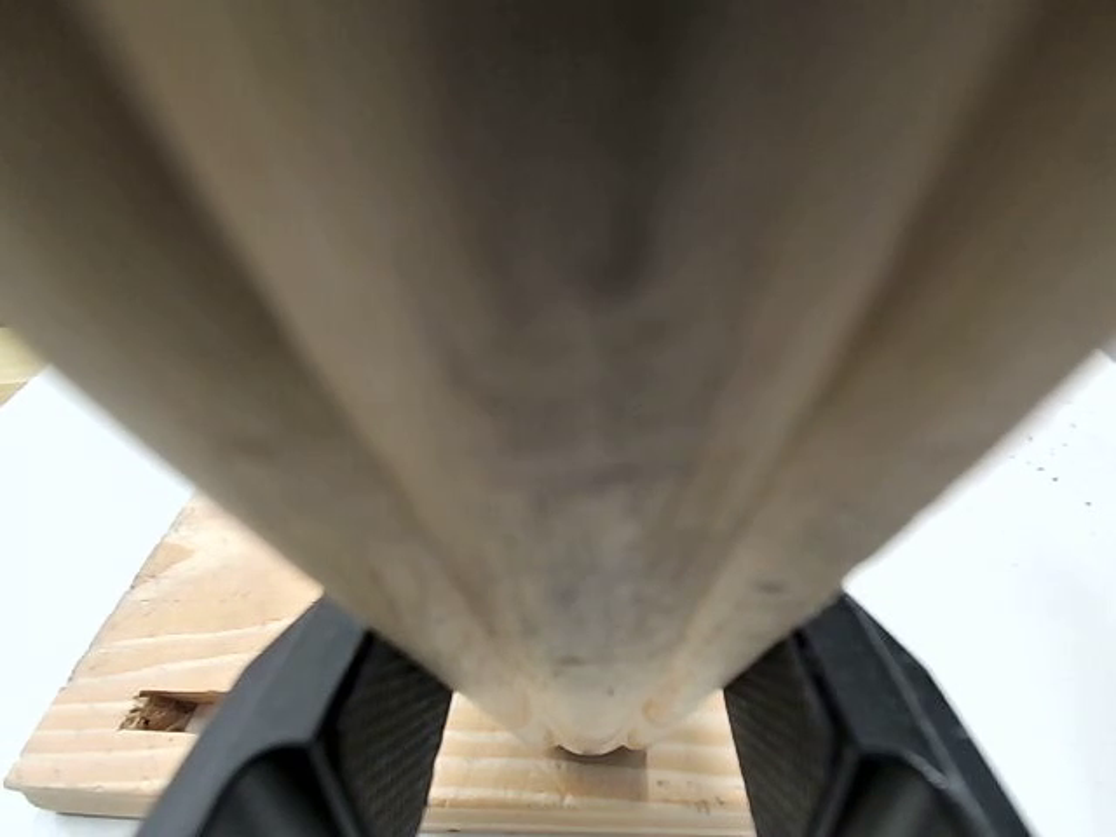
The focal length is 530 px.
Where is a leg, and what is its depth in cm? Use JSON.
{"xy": [558, 351], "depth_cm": 3.3}
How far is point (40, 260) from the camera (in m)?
0.030
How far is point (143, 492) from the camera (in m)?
0.261
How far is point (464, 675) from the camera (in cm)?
7.4
